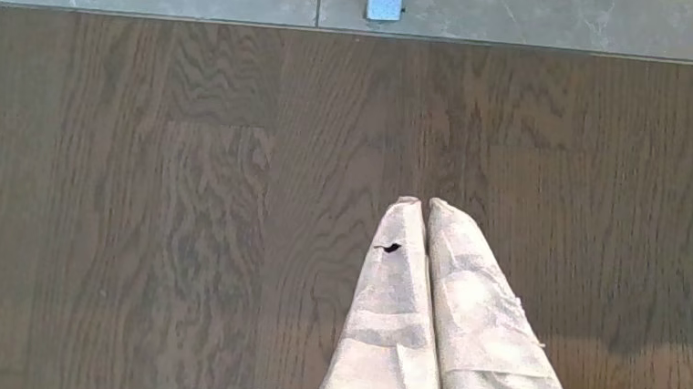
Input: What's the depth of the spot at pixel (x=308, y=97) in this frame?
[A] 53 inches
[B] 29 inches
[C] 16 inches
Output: B
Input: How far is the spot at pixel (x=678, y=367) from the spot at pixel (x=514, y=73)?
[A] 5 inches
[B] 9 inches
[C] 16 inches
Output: C
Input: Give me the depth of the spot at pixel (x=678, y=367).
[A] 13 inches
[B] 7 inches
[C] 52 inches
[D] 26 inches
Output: D
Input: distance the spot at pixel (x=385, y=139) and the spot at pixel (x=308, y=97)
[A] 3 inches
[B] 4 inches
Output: B
